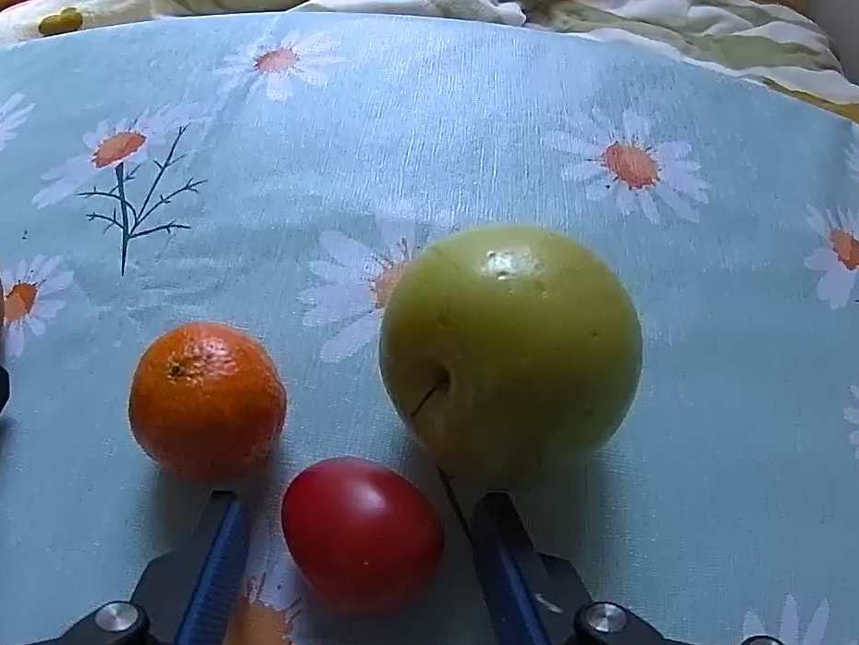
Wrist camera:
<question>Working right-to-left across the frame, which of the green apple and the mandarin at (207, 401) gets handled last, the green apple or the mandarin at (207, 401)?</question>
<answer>the mandarin</answer>
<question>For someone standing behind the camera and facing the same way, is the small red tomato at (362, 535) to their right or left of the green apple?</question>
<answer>left</answer>
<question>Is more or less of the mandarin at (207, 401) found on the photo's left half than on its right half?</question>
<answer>more</answer>
